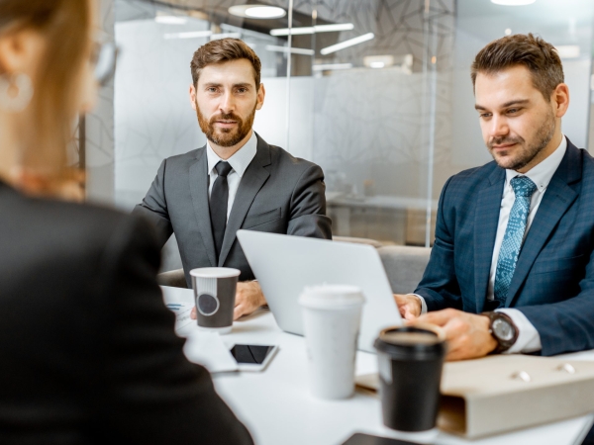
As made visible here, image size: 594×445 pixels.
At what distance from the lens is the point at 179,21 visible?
5.05 m

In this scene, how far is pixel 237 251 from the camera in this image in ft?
7.11

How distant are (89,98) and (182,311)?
108cm

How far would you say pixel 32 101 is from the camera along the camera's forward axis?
1.80 ft

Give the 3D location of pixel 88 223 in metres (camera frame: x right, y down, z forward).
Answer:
(-0.16, 0.00, 0.49)

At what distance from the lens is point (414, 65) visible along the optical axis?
5031mm

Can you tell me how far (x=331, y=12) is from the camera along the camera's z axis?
5305 millimetres

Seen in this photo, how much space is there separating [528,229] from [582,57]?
3.20 meters

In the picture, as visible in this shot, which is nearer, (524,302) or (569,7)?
(524,302)

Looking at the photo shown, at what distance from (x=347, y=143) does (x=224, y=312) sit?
404 centimetres

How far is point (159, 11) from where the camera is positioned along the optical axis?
498cm

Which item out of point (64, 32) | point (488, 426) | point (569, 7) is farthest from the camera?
point (569, 7)

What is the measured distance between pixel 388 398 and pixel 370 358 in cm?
35

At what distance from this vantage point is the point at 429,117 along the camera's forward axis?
498 cm

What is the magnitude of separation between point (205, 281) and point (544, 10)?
4070 mm

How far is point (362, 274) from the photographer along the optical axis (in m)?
1.12

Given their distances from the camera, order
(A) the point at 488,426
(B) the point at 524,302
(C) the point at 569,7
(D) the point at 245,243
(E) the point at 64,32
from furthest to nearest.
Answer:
(C) the point at 569,7 > (B) the point at 524,302 > (D) the point at 245,243 > (A) the point at 488,426 > (E) the point at 64,32

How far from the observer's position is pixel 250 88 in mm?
2467

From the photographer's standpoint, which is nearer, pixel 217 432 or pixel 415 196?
pixel 217 432

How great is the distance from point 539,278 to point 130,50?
4.16m

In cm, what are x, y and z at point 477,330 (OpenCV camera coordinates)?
(34, 20, 117)

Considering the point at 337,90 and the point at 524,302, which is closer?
the point at 524,302

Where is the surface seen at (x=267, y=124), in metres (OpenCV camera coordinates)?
(-0.25, -0.86, 5.37)
